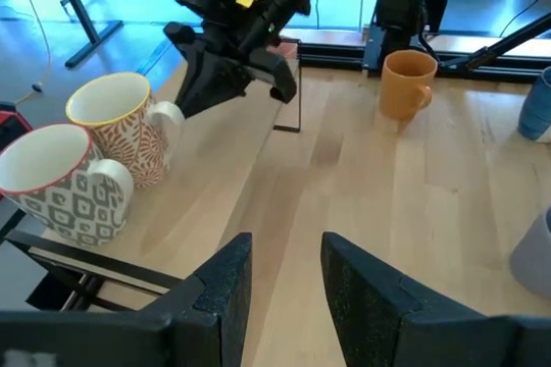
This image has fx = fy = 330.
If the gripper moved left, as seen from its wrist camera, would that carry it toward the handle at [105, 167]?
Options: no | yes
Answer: yes
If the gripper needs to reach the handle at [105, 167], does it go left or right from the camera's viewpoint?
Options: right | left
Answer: left
